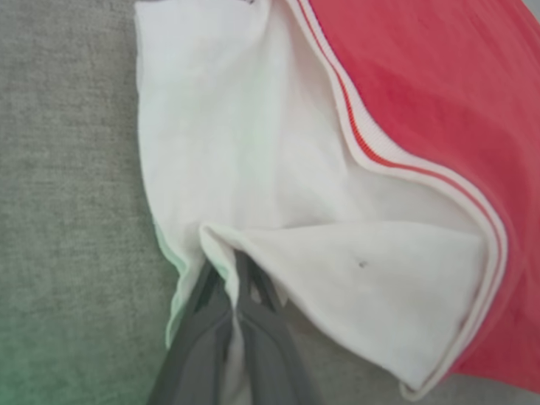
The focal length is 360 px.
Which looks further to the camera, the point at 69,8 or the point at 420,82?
the point at 420,82

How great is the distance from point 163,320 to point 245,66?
77 mm

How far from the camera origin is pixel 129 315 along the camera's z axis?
7.9 cm

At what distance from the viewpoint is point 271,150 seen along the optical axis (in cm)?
10.8

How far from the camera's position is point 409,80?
15.2cm

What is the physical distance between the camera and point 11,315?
6.7 cm

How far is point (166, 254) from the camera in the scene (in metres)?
0.088

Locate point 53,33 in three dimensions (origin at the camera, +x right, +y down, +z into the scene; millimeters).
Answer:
(-57, -44, 91)

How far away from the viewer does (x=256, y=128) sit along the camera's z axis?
4.27 inches

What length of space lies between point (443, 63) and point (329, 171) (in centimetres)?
10.5

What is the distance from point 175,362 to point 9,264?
41 mm

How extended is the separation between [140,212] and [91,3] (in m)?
0.063

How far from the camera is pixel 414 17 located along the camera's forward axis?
18.5 centimetres

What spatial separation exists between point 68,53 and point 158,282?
0.064m

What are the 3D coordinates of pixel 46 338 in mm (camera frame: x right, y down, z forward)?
(-46, 28, 69)

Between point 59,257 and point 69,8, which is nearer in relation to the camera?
point 59,257

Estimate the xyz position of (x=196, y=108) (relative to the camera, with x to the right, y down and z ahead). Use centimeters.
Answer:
(-2.0, -2.6, 9.9)

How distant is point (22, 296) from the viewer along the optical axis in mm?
70

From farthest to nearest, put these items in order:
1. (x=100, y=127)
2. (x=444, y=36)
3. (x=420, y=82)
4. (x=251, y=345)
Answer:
(x=444, y=36) → (x=420, y=82) → (x=100, y=127) → (x=251, y=345)

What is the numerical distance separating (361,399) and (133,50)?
0.122 meters

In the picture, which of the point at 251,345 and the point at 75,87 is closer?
the point at 251,345

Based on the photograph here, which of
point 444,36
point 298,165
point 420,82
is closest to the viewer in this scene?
point 298,165

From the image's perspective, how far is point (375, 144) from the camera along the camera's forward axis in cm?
12.9
